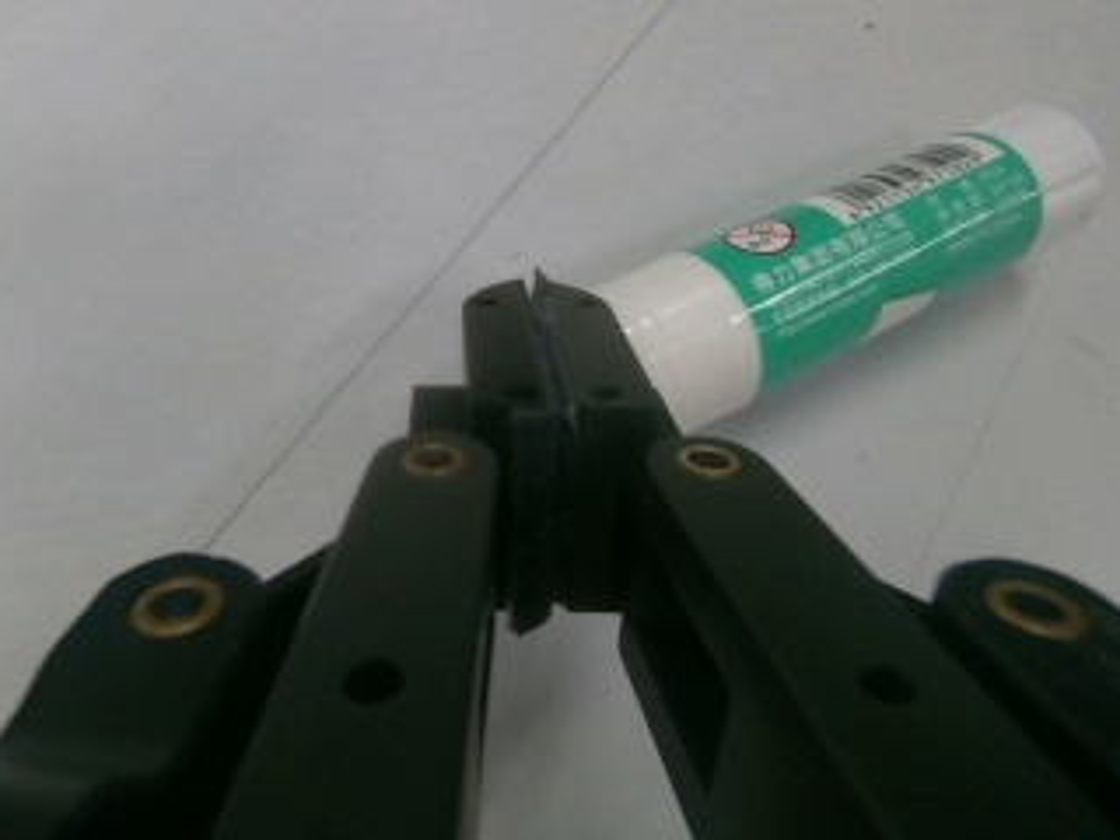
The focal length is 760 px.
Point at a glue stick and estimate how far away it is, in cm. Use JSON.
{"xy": [750, 306], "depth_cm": 10.4}
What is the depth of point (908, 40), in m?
0.158
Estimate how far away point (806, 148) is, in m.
0.146
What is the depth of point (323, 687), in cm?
5.3
